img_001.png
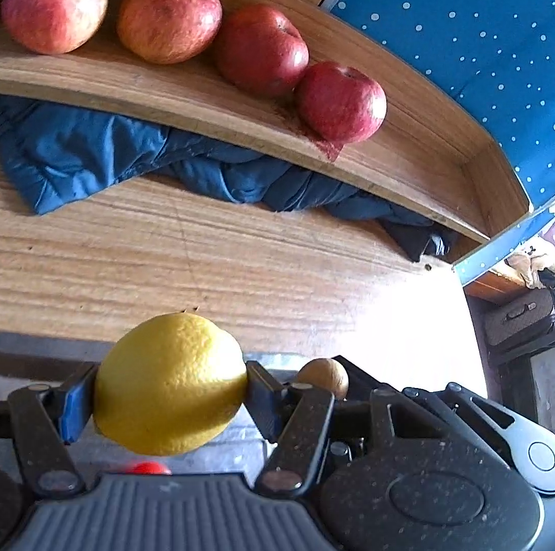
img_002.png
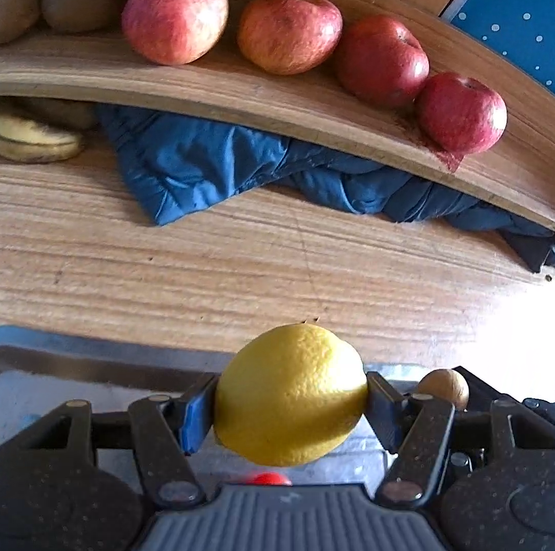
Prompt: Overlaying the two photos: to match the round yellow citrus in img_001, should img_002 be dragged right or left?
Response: left

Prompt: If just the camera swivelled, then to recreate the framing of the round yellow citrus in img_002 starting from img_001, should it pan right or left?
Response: left

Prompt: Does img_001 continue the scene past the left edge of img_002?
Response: no

